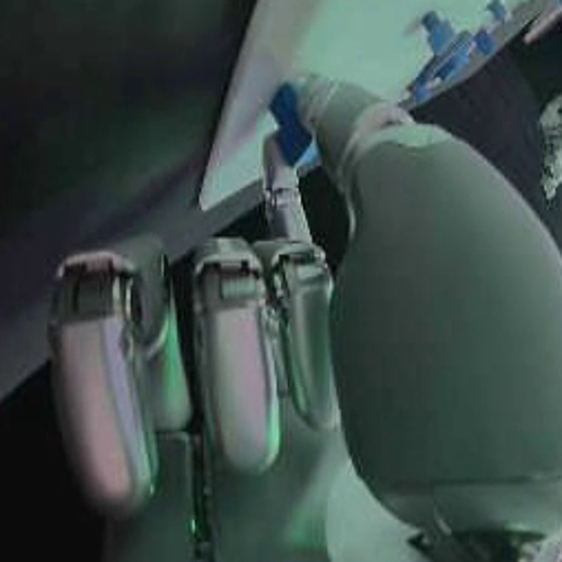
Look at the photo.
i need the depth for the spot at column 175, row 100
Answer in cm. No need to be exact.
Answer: The camera is 10 centimetres from the spot at column 175, row 100.
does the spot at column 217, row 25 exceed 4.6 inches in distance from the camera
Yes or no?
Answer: No.
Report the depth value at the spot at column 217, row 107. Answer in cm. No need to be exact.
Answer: Around 12 centimetres.
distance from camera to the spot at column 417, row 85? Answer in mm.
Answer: It's roughly 246 millimetres from the lens.
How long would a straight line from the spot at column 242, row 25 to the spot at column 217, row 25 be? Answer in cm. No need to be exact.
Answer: Around 1 centimetre, point to point.
